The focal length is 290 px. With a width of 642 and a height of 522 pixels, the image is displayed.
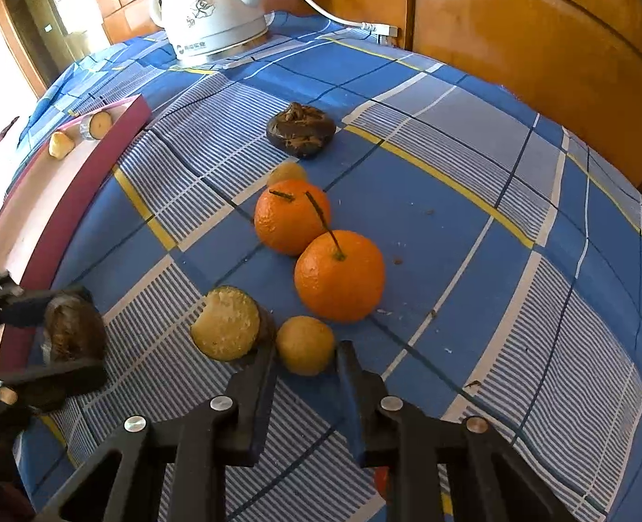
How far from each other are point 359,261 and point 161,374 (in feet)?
0.380

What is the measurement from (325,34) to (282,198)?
14.70 inches

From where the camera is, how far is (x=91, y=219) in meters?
0.161

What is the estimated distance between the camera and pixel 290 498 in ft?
0.315

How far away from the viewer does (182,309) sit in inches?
5.61

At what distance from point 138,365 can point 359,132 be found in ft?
0.720

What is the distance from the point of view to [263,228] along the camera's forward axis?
0.463ft

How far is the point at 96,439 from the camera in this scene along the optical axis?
9.9cm

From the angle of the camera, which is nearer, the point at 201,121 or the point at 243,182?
the point at 243,182

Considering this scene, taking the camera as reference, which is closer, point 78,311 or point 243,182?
point 78,311

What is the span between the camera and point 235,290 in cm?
12.0

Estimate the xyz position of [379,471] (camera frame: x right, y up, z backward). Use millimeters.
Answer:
(27, -92, -100)

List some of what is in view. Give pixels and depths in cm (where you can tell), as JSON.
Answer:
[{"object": "cut slice", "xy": [100, 124], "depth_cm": 22.4}, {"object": "small round yellow fruit", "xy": [305, 345], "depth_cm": 11.1}, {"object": "white kettle", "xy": [214, 7]}, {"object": "maroon wall", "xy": [79, 208], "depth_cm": 17.3}]

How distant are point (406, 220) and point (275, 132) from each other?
105 mm

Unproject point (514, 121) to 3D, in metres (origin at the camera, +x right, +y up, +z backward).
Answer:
(0.201, 0.145, -0.219)

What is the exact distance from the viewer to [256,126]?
0.216 meters

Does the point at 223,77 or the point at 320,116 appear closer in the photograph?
the point at 320,116

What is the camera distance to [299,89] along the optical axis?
24.0 cm
